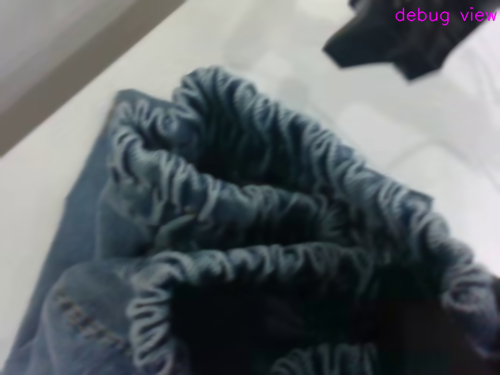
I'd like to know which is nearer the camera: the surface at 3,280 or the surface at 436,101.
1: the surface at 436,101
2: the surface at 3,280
2
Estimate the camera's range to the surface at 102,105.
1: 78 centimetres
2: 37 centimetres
2
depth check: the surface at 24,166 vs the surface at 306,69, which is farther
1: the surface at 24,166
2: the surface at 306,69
2
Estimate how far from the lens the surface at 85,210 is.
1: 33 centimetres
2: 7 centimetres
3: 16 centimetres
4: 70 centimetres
1
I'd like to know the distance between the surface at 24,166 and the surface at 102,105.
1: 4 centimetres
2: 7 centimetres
2
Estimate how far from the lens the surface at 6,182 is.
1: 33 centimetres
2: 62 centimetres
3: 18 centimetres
1
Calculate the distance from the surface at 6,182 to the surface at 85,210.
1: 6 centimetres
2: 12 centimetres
1
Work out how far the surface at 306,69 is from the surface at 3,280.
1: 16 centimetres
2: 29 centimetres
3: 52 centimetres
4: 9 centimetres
2
